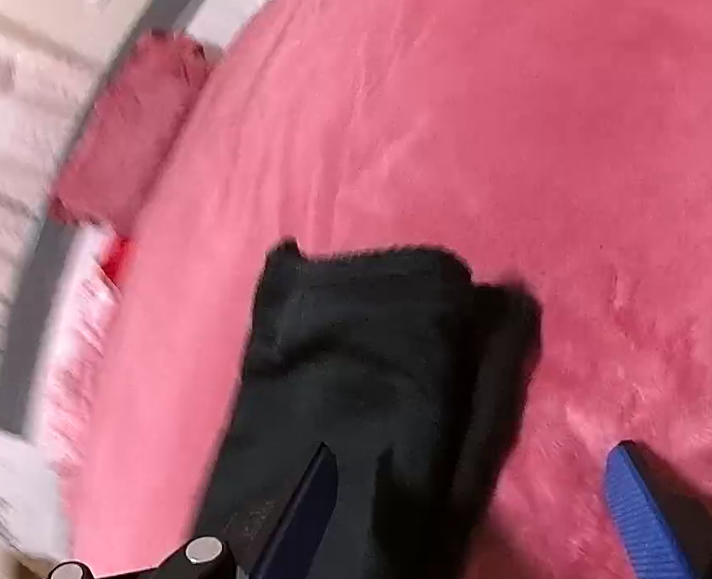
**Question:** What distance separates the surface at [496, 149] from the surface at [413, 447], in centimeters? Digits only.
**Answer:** 10.9

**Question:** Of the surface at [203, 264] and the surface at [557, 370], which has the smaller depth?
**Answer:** surface at [557, 370]

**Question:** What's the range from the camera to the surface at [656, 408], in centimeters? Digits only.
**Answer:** 9.8

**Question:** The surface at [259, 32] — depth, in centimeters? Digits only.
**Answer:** 100.0

